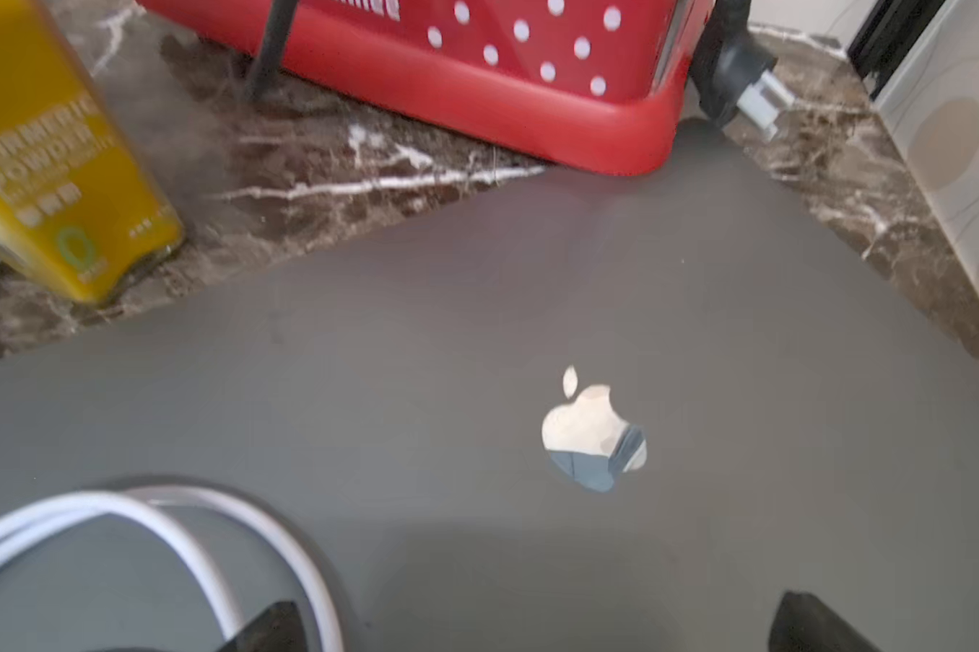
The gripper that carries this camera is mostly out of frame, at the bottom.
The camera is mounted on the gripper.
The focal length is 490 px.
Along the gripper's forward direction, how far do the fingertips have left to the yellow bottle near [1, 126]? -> Moving straight along its axis, the tool tip reaches the level of the yellow bottle near [1, 126] after 6.5 centimeters.
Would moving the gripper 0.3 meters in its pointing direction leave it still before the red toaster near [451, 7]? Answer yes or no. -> no
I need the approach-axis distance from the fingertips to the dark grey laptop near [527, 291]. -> Measured along the approach axis, the fingertips are short of the dark grey laptop near [527, 291] by 10.5 centimeters.
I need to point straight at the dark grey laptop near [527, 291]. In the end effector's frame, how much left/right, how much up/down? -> The alignment correction needed for the dark grey laptop near [527, 291] in the end effector's frame is 0.7 centimeters left and 2.6 centimeters up.
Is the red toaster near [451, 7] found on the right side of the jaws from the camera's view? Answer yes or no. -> no
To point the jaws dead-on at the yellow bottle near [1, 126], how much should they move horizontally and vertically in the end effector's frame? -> Aligning the claw with the yellow bottle near [1, 126] in the gripper's own frame takes 13.3 centimeters left and 8.0 centimeters up.
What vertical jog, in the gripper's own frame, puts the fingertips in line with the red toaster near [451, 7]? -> The up/down move of the end effector in its own frame that lines it up with the red toaster near [451, 7] is 11.3 centimeters up.
